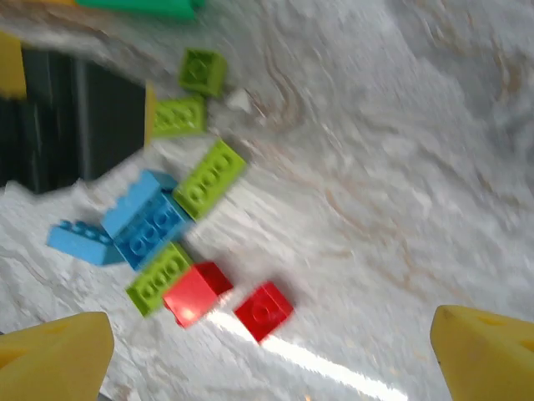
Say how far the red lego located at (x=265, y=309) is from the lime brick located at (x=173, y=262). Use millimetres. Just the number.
91
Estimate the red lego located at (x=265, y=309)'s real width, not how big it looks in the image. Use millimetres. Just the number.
35
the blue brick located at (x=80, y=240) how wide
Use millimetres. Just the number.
29
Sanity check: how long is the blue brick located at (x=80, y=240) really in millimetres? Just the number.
67
